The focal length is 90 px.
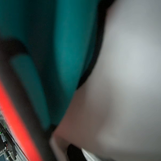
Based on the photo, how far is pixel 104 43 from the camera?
0.049 m

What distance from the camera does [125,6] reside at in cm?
4.4

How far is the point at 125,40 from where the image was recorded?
4.7 centimetres

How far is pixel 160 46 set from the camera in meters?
0.041

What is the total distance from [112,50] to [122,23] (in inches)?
0.49

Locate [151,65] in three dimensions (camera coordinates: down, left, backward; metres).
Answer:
(-0.006, -0.028, -0.043)

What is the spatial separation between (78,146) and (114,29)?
76 millimetres

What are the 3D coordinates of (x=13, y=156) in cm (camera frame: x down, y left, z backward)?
(28.3, 26.7, -31.9)

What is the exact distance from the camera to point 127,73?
1.83 inches

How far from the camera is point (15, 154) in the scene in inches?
12.69

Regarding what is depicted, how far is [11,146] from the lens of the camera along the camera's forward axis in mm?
307

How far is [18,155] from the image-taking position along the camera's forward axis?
31.1 centimetres
